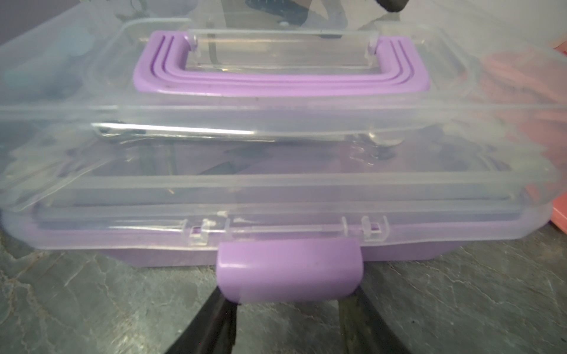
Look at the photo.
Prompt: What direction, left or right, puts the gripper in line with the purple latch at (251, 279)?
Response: left

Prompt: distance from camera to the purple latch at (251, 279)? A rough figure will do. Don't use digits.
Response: sixty-five millimetres

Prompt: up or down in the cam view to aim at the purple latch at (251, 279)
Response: up

